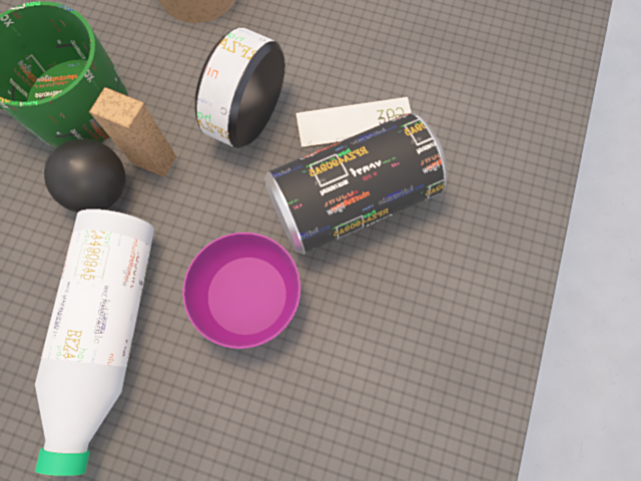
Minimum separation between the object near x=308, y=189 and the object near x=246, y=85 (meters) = 0.034
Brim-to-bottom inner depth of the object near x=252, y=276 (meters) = 0.026
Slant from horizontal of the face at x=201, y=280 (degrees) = 57
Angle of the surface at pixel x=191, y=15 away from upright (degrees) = 4
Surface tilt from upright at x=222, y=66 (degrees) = 76
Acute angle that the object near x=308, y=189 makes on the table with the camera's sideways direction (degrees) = 25
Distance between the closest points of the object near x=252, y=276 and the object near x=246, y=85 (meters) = 0.070
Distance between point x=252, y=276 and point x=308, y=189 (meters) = 0.086
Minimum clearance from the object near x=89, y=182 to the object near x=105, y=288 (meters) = 0.006
